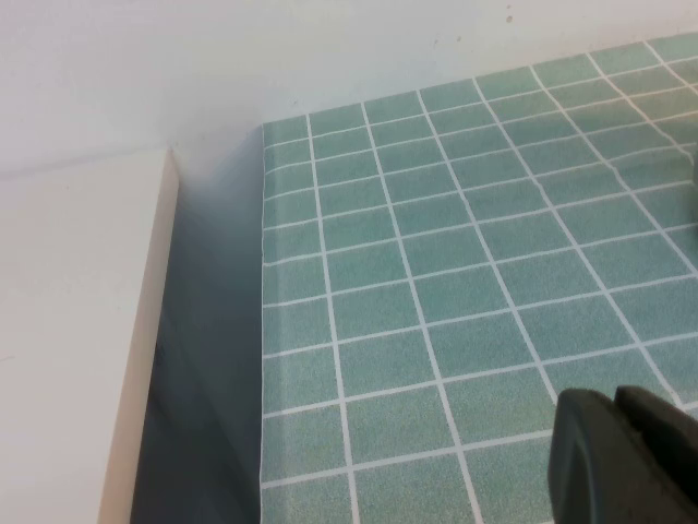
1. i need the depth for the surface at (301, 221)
It's roughly 17.7 in from the lens.
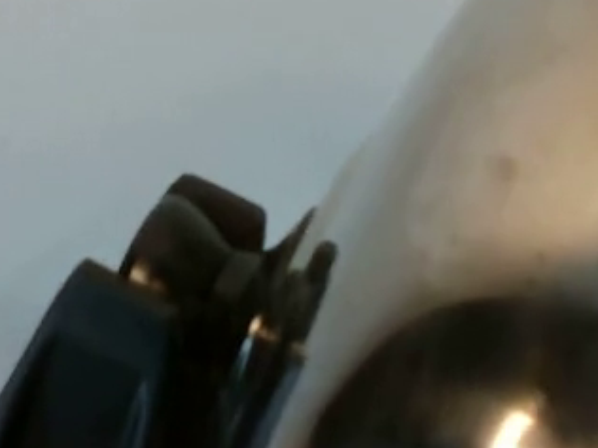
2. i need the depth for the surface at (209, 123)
It's roughly 30.2 in from the lens.
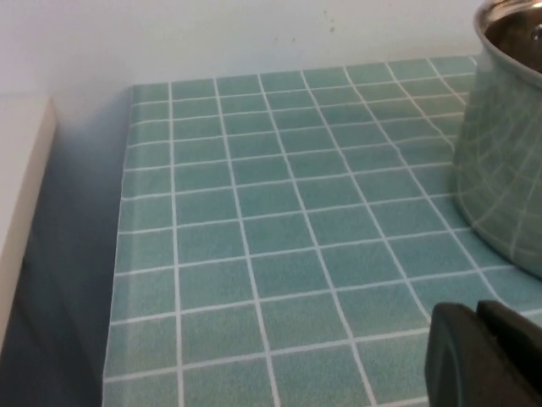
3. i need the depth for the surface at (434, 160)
It's roughly 17.0 in from the lens.
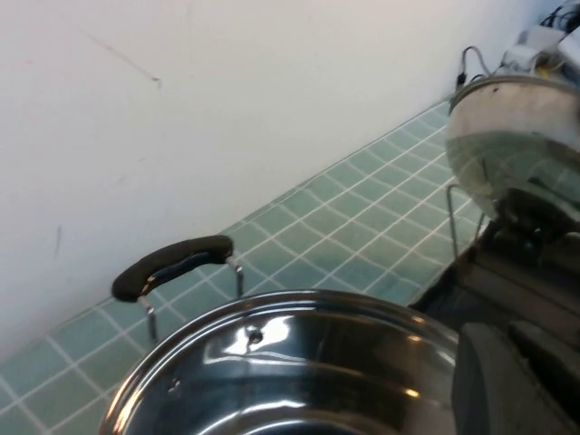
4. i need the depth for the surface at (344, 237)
It's roughly 23.6 in from the lens.
